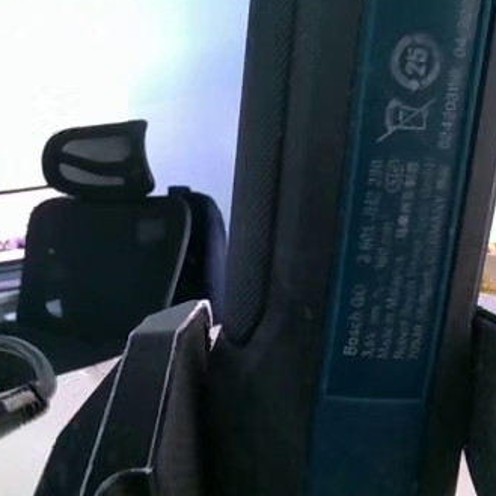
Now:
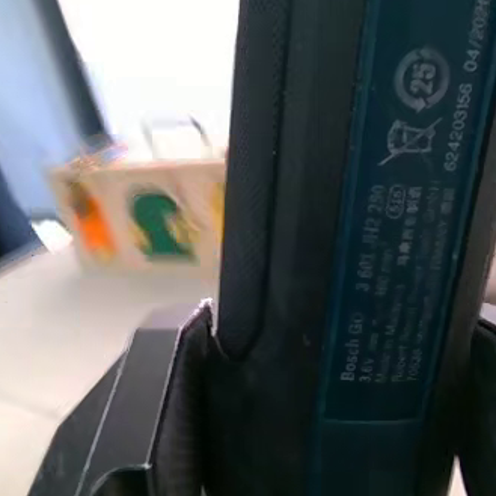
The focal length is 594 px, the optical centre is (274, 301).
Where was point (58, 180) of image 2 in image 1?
hidden
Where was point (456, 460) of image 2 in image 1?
on the gripper
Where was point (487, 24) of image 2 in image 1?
on the gripper
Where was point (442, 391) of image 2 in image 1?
on the gripper
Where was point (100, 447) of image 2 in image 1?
on the gripper
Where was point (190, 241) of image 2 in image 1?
hidden
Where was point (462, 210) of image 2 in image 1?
on the gripper
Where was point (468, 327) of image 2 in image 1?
on the gripper
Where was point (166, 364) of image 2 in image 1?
on the gripper
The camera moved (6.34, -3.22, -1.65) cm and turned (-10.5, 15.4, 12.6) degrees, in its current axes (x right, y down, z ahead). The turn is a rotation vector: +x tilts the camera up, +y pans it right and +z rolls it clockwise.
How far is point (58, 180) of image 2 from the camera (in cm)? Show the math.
Match in image 1: hidden, so can't triangulate
Estimated depth ≈ 66.1 cm
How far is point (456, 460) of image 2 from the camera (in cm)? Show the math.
Match in image 1: it moves with the camera, so can't triangulate
Estimated depth ≈ 8.2 cm
